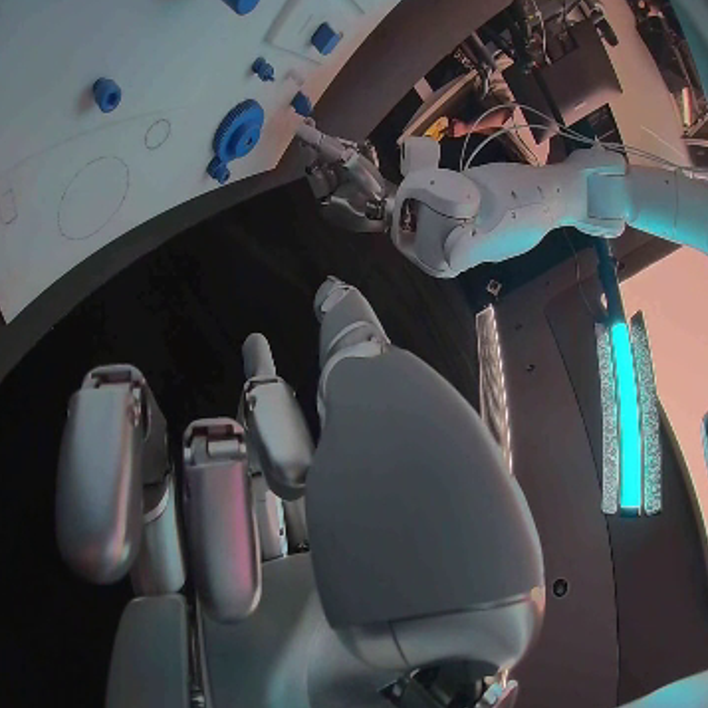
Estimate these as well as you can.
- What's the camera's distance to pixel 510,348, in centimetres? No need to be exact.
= 215
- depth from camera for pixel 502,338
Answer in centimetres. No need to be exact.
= 232
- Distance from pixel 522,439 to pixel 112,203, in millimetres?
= 1986
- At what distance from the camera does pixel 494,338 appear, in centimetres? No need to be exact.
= 241
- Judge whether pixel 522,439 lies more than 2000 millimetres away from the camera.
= No.
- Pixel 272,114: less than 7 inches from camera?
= No.
